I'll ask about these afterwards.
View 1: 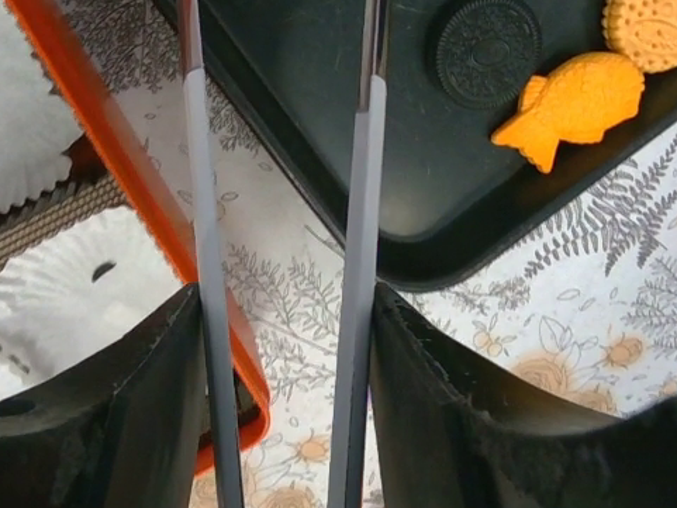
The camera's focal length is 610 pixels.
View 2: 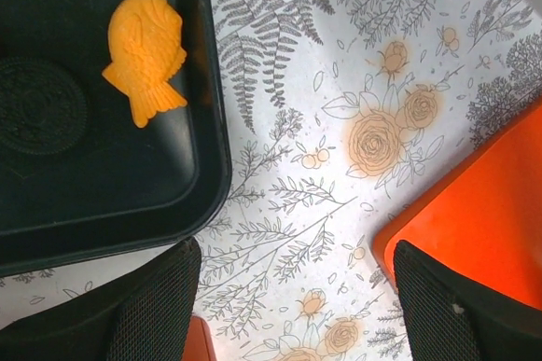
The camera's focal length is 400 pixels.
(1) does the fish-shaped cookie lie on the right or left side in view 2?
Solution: Left.
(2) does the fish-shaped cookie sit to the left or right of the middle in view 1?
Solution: Right.
